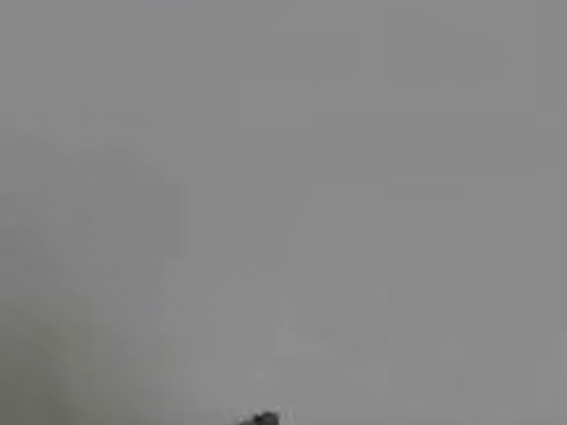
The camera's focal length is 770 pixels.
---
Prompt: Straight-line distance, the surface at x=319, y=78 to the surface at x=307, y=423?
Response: 11.2 inches.

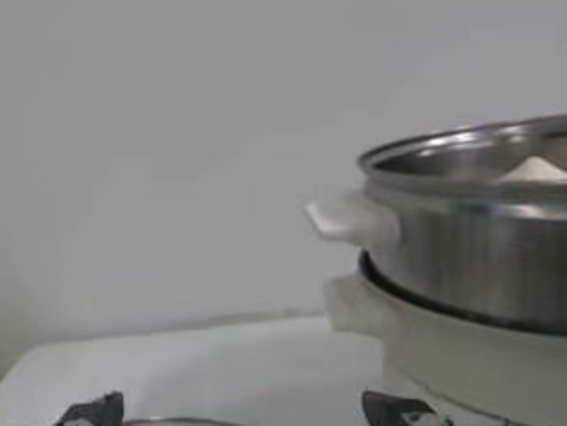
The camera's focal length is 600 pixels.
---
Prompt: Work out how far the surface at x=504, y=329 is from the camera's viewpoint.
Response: 11.8 inches.

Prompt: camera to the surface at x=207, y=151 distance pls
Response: 27.1 inches.

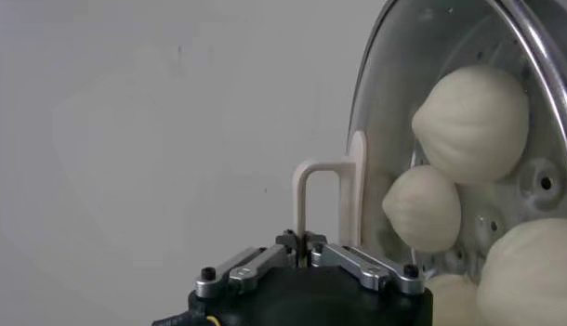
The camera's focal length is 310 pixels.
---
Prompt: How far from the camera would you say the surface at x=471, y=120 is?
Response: 7.9 inches.

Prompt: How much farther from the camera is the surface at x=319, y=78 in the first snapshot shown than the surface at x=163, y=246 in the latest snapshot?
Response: 3.2 inches.

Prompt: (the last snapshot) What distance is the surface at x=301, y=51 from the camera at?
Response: 19.0 inches.

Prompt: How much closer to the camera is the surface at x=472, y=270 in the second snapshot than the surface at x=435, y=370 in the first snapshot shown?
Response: 12.1 inches.

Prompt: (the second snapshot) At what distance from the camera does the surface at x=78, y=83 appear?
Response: 26.1 inches.

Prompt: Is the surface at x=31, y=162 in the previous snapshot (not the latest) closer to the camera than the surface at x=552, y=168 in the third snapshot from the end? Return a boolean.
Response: False

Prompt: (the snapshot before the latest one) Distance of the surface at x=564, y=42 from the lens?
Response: 27.0 inches.

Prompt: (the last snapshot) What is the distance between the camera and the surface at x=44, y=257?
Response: 21.2 inches.

